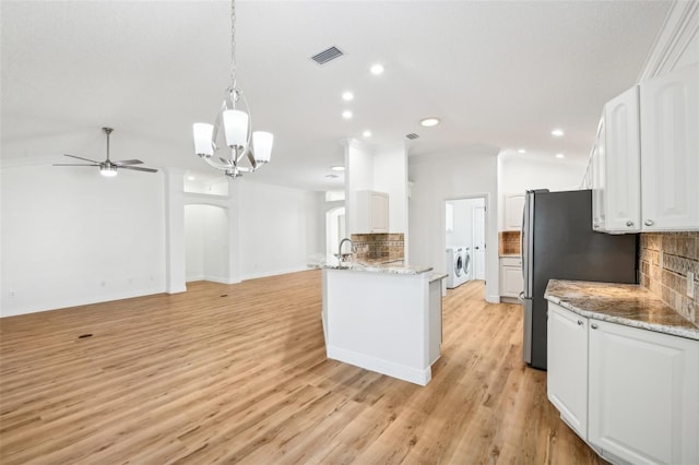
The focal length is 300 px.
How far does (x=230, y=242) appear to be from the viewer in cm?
834

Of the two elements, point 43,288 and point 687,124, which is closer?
point 687,124

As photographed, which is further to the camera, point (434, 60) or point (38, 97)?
point (38, 97)

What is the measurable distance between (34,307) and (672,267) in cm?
853

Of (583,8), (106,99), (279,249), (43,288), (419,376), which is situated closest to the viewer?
(583,8)

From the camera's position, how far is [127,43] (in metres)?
2.31

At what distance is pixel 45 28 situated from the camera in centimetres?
210

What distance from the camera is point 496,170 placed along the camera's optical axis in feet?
18.3

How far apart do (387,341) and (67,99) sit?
413cm

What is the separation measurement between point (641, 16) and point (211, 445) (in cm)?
385

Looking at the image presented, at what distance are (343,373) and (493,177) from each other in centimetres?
446

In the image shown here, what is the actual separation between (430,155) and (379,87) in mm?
3261

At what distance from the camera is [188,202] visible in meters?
7.45

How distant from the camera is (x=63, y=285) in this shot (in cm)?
575

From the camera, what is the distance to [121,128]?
13.9 feet

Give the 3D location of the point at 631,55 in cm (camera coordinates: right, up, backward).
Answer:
(211, 133, -228)

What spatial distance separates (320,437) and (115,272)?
645cm

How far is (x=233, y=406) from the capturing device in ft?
8.04

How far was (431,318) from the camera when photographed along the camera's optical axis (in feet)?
9.75

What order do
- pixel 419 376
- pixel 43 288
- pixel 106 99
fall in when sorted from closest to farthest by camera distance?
pixel 419 376 < pixel 106 99 < pixel 43 288

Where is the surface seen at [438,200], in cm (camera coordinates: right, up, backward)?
(178, 65, -611)

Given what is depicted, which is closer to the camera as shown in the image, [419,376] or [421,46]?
[421,46]

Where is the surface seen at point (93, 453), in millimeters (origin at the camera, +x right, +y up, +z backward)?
(-1629, -1407, -1939)
